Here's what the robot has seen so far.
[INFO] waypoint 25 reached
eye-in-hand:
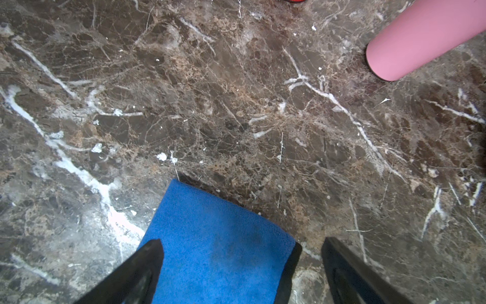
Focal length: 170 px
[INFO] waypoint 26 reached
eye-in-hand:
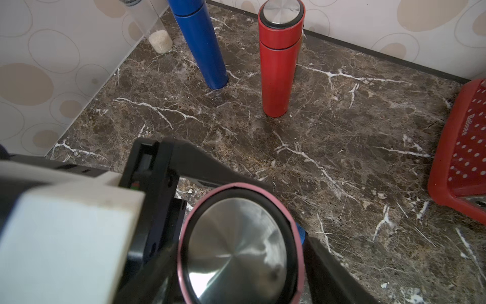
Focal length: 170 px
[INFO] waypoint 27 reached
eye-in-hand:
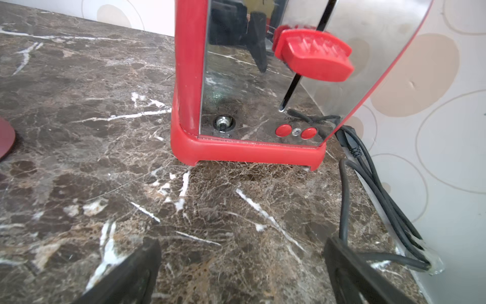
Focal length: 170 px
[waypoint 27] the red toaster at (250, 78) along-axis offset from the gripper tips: 2.6 inches
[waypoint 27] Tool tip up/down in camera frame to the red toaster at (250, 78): up
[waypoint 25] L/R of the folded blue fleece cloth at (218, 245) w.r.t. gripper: left
